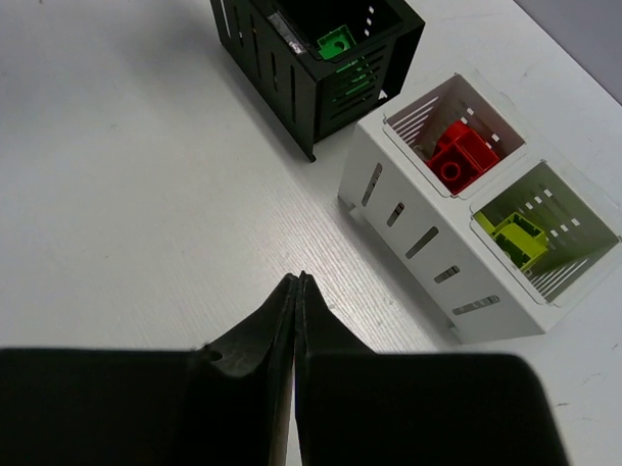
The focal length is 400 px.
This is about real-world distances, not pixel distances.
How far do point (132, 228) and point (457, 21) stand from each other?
447 millimetres

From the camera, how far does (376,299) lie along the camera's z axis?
1.243 feet

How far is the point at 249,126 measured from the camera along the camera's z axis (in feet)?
1.423

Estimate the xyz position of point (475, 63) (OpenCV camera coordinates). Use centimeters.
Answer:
(19.4, -20.0, 46.9)

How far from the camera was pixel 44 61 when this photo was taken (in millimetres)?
453

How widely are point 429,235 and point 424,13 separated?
1.111 ft

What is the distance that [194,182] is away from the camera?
0.411m

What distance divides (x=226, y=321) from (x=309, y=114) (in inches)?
7.92

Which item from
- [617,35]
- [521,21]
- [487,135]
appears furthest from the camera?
[521,21]

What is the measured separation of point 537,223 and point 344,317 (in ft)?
0.600

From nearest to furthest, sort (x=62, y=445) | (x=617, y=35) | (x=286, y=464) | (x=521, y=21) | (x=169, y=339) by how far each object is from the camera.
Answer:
(x=62, y=445), (x=286, y=464), (x=169, y=339), (x=617, y=35), (x=521, y=21)

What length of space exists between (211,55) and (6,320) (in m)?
0.343

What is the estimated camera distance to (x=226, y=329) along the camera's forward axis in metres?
0.366

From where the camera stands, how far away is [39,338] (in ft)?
1.176

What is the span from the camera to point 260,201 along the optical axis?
40.7 cm

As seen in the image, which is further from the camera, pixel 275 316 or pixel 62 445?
pixel 275 316

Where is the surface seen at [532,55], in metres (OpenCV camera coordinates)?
(0.266, -0.213, 0.475)

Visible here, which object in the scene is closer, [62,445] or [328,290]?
[62,445]

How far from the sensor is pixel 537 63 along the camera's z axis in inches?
18.57

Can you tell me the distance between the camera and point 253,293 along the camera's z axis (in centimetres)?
37.7

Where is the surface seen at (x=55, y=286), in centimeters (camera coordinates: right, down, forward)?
(-24.0, 5.0, 37.4)

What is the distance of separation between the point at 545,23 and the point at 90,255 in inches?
22.74

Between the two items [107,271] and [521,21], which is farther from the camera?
[521,21]
